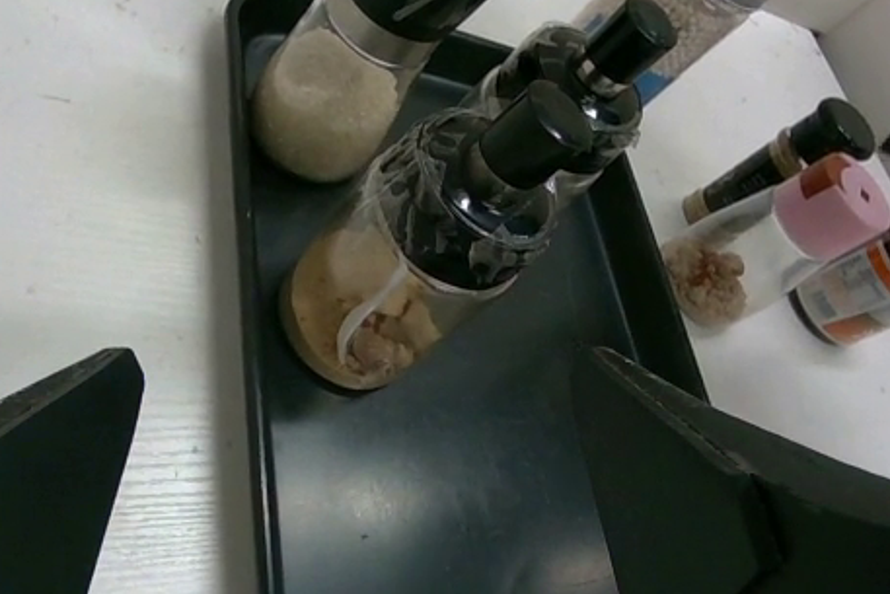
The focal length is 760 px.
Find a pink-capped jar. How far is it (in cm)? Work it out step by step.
Position in the image: (735, 261)
Edges: (755, 197), (798, 283)
Size in the image = √((798 - 755)² + (283 - 197)²) = 96 px
True size ≈ 5.1 cm
Distance from the camera = focal length · true size / size in the image = 760 · 5.1 / 96 = 40.4 cm
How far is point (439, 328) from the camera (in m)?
0.27
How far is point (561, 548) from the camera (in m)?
0.32
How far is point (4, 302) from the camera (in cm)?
26.2
